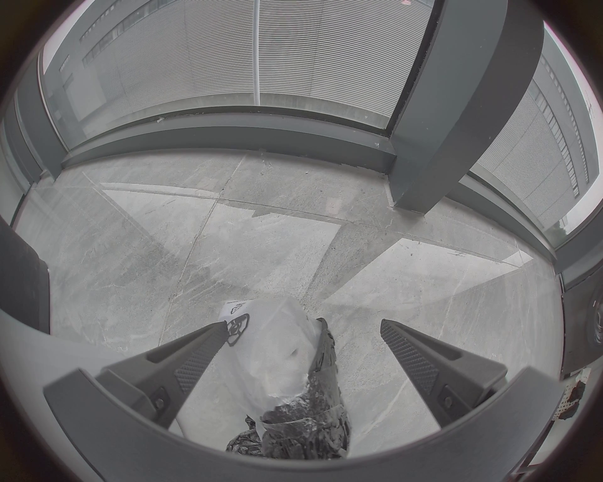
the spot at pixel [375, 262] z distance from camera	174 millimeters
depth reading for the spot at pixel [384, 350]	134 millimeters
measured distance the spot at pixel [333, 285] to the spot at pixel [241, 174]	191 millimeters
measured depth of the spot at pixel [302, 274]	161 millimeters
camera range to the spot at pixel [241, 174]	216 millimeters
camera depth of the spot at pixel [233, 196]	197 millimeters
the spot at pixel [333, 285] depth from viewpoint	159 millimeters
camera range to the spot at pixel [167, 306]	131 millimeters
